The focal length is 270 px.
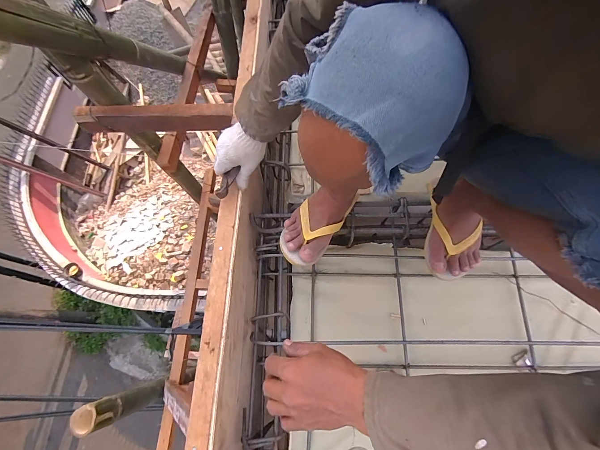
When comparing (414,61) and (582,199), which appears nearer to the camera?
(414,61)

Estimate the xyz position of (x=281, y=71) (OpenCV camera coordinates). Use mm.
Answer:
(-27, -225, 390)

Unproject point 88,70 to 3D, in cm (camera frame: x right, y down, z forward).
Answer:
(-45.7, -33.3, 57.4)

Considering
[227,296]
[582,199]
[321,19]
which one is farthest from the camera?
[227,296]

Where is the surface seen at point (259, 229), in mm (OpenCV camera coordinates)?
(-97, 11, 629)

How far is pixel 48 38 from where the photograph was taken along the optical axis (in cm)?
43.3

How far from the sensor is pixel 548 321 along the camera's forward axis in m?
0.61

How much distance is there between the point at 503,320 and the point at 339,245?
0.40m

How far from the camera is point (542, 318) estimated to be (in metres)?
0.61

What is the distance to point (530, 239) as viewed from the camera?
1.078ft

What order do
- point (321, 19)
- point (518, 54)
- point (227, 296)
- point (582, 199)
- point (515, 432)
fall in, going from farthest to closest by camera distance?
1. point (227, 296)
2. point (321, 19)
3. point (582, 199)
4. point (515, 432)
5. point (518, 54)

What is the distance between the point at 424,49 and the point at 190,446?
56.1 cm

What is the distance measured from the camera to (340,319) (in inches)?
23.76

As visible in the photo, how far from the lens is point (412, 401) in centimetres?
25.8

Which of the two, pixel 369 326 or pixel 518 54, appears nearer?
pixel 518 54

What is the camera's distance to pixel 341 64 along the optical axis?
17.7 cm

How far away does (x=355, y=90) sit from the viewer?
0.17 metres

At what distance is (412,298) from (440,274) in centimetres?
10.4

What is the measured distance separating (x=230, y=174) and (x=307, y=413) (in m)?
0.41

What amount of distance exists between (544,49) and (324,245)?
16.23 inches

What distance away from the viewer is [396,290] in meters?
0.63

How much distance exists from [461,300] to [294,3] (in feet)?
2.19
